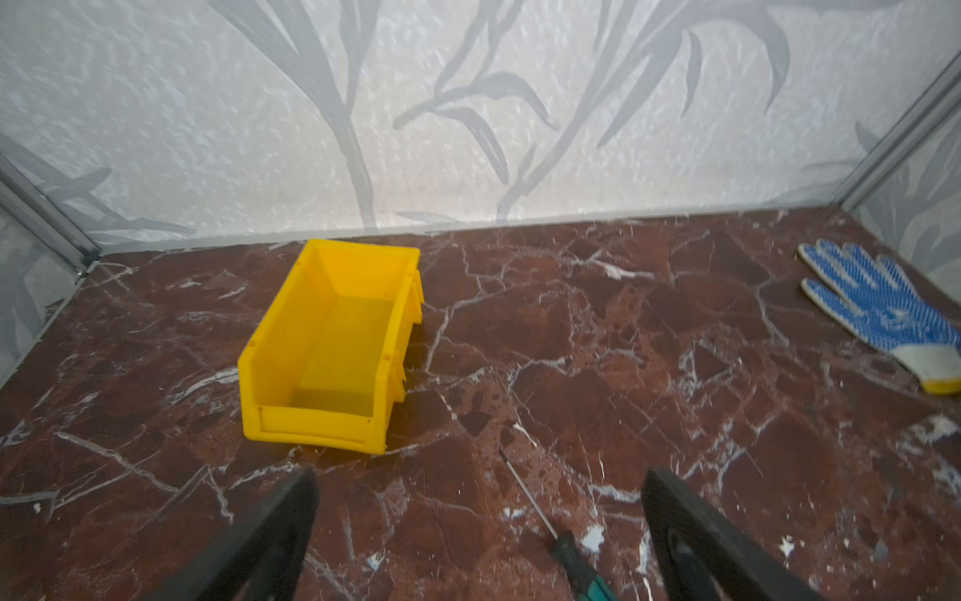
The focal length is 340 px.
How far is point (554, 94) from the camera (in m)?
0.42
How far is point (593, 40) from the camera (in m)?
0.38
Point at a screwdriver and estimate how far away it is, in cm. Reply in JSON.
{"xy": [582, 574], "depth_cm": 25.1}
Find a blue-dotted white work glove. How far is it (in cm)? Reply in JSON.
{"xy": [876, 305], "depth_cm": 42.2}
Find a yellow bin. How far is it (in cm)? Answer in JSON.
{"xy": [322, 357], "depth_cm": 35.8}
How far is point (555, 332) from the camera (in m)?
0.39
